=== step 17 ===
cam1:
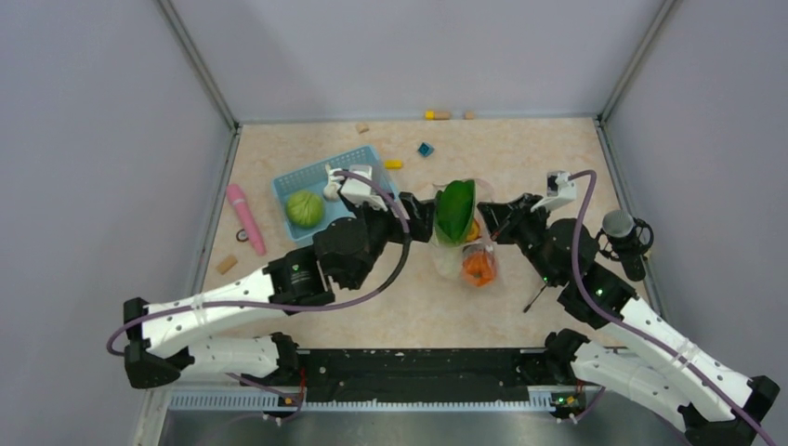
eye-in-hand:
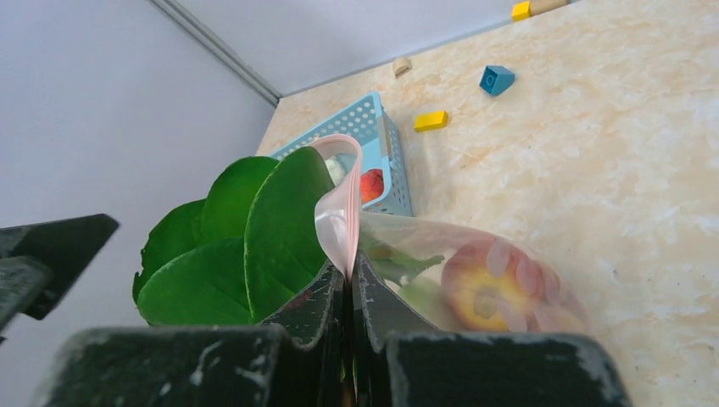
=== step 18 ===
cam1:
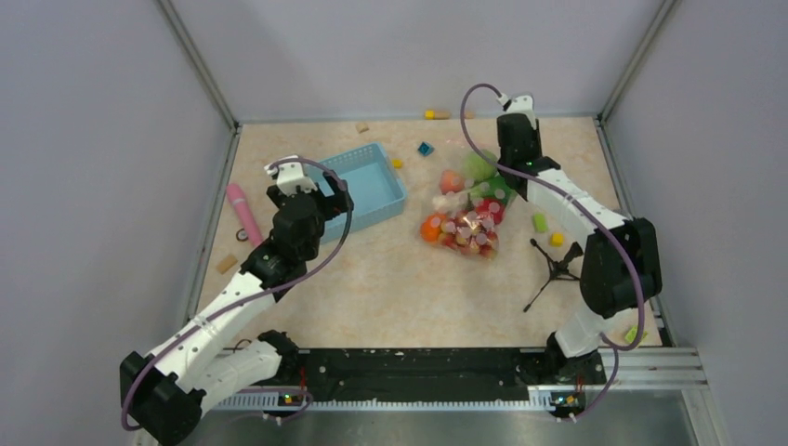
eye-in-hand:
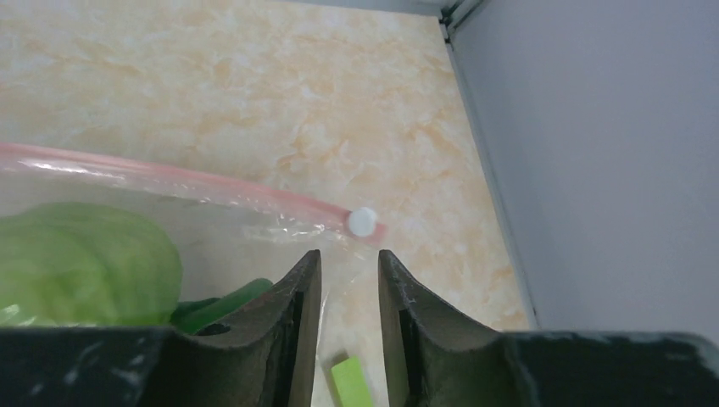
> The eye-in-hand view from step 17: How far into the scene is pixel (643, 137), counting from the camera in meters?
0.383 m, roughly.
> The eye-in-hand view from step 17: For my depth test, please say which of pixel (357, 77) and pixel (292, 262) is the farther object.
Pixel (357, 77) is the more distant one.
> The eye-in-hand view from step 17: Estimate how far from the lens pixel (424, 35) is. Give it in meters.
Somewhere near 0.688 m.
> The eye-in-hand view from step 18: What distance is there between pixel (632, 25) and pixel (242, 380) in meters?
That's roughly 0.443 m.
